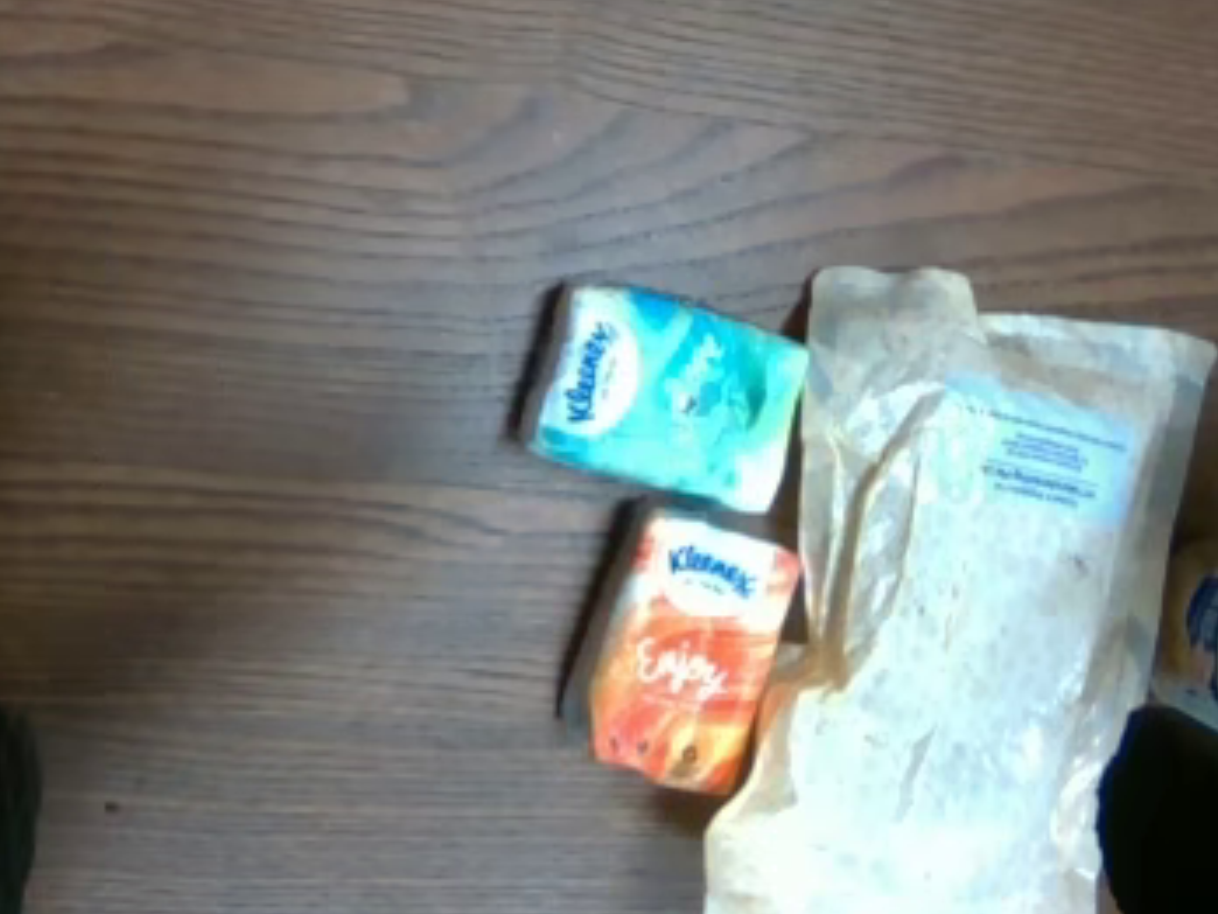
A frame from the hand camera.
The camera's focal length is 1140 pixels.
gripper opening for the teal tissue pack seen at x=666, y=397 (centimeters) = 5
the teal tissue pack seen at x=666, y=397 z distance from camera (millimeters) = 327
